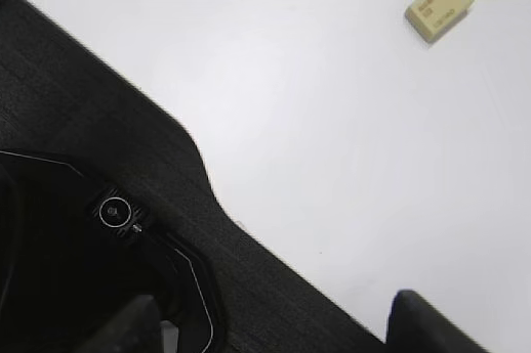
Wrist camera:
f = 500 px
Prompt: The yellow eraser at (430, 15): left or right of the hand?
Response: right

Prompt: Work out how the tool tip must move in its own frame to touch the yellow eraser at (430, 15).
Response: right: 0.087 meters; up: 0.063 meters; forward: 0.196 meters

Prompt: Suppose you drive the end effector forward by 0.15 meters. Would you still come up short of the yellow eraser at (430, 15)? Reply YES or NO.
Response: YES

